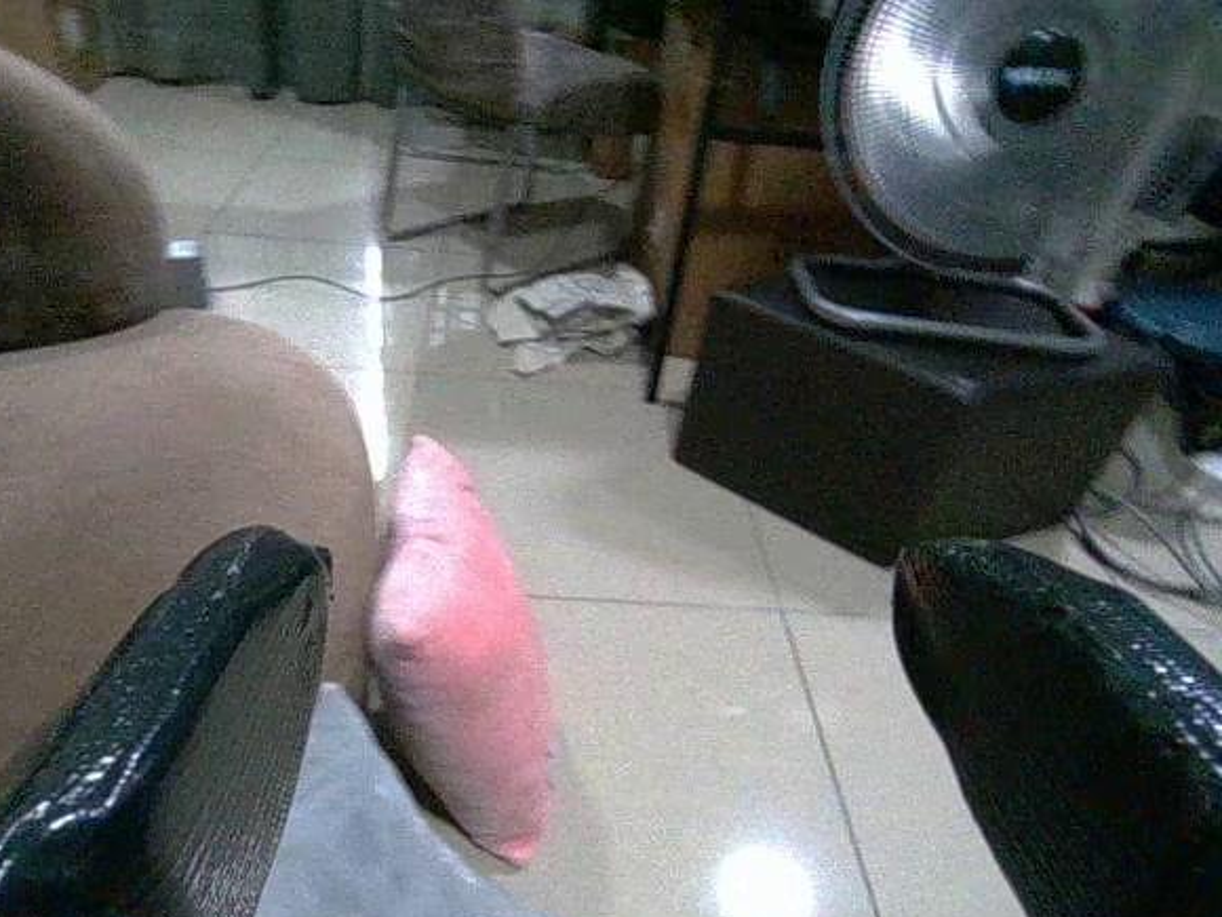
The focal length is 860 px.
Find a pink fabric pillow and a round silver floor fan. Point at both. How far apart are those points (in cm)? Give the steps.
Pink fabric pillow: at (456, 644), depth ~ 65.8 cm
Round silver floor fan: at (991, 125), depth ~ 99.6 cm
Offset across the image ~ 80.5 cm
Depth offset = 99.6 - 65.8 = 33.8 cm
Total distance = sqrt(offset across the image**2 + depth offset**2) = sqrt(80.5**2 + 33.8**2) = 87.3 cm
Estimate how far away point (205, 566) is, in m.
0.085
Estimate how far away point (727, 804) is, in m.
0.914
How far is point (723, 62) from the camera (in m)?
1.154
